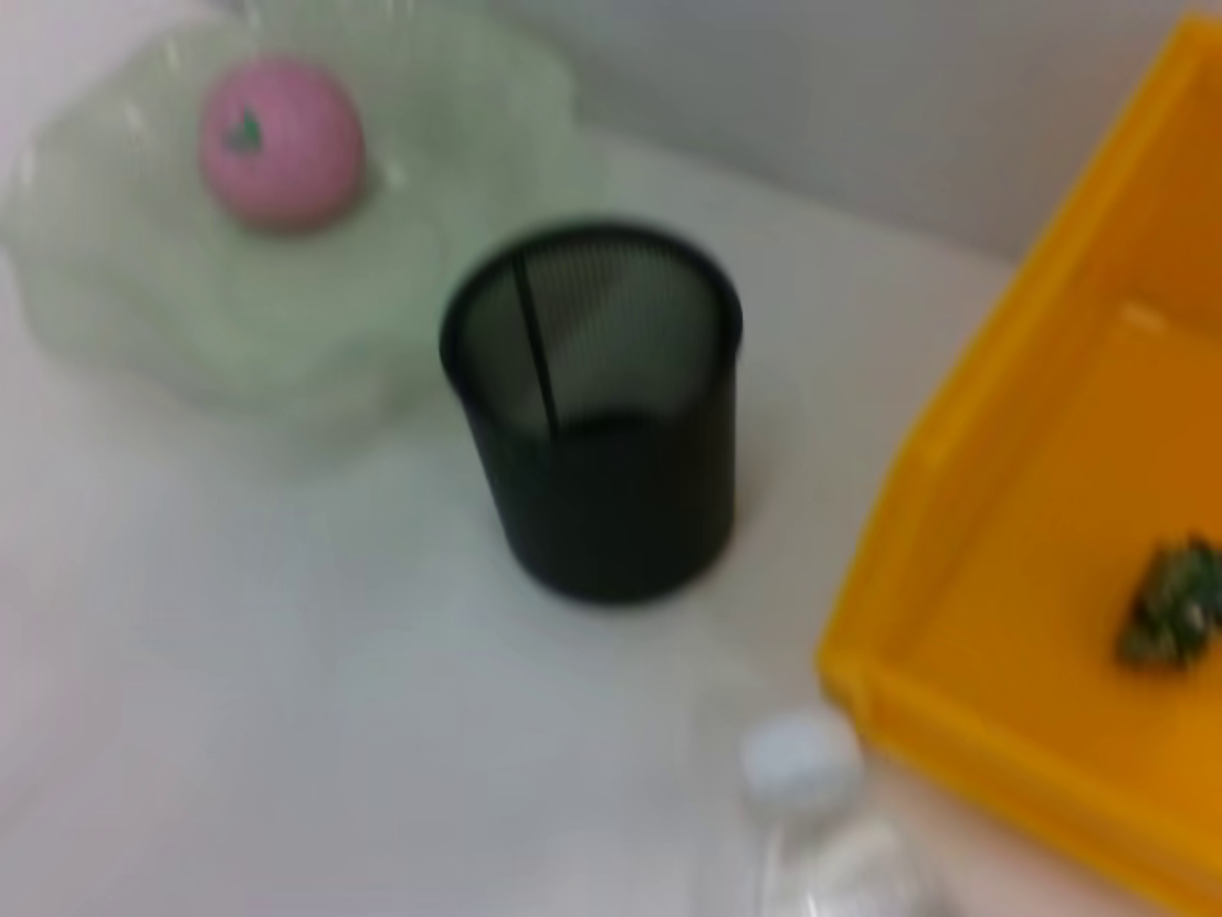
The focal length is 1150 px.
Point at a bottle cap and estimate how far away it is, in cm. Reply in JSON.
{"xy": [802, 755], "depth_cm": 34.1}
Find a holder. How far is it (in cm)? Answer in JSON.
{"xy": [602, 440], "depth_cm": 30.0}
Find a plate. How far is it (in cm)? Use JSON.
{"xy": [115, 251], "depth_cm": 42.3}
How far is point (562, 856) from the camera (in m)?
0.331
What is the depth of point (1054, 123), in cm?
39.5
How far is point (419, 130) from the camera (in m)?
0.481
